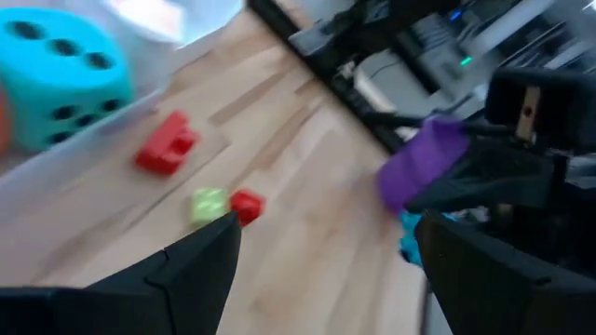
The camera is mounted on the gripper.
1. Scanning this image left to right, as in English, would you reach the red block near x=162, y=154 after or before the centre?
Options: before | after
before
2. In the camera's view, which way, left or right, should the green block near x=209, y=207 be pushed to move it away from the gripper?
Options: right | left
left
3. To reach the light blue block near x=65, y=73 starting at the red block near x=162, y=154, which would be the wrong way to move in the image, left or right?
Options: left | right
right
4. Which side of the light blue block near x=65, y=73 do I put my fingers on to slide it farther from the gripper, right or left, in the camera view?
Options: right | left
right
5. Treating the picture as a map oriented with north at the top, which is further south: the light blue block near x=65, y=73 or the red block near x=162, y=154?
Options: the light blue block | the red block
the red block
